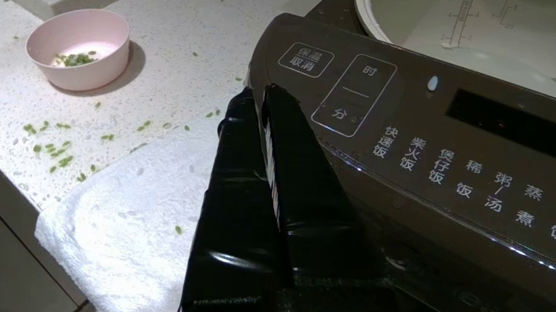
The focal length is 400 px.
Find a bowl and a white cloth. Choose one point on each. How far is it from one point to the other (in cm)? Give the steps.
Bowl: pixel (87, 31), depth ≈ 50.5 cm
White cloth: pixel (106, 231), depth ≈ 32.8 cm
Gap in the image plane ≈ 22.2 cm
Depth gap = 50.5 - 32.8 = 17.7 cm
Straight-line distance = √(gap in the image plane² + depth gap²) = √(22.2² + 17.7²) = 28.4 cm
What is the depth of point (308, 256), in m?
0.072
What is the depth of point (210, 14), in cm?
56.6
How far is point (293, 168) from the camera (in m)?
0.093
